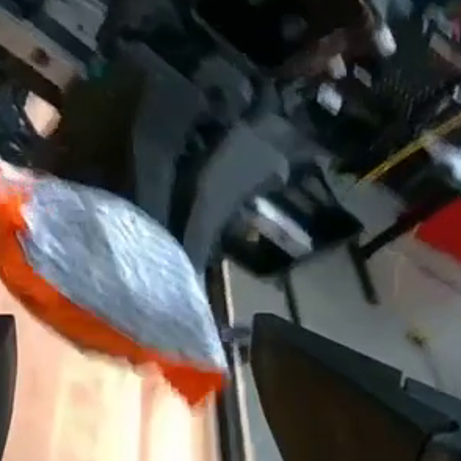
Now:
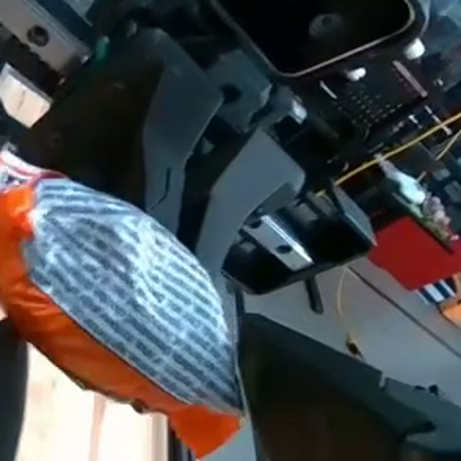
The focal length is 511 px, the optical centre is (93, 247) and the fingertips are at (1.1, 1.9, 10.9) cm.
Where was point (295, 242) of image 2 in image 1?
[297, 230]
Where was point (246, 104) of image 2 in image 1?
[233, 102]
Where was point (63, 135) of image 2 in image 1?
[68, 143]
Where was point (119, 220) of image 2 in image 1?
[105, 212]
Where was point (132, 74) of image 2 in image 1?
[121, 84]
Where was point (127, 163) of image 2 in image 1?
[123, 164]
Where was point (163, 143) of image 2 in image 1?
[152, 143]
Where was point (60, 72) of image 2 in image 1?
[60, 87]
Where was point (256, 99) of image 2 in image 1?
[240, 98]
